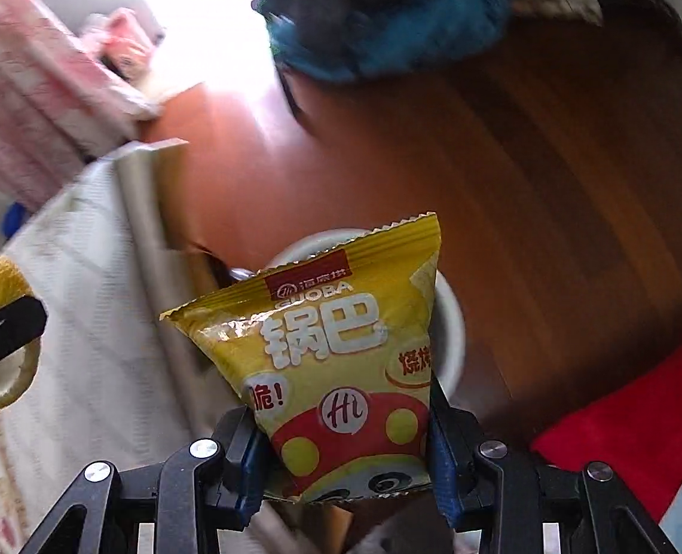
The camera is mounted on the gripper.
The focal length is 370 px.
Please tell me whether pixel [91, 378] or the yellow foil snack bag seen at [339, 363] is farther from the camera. pixel [91, 378]
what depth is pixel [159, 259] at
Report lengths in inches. About 14.0 inches from the camera.
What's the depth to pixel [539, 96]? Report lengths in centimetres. Estimated at 72.2 centimetres.
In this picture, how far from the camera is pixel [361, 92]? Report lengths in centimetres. About 84.0 centimetres.
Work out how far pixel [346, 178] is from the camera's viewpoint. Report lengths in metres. The camera is 0.767 metres from pixel [346, 178].
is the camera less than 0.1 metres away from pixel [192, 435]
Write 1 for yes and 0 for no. 0
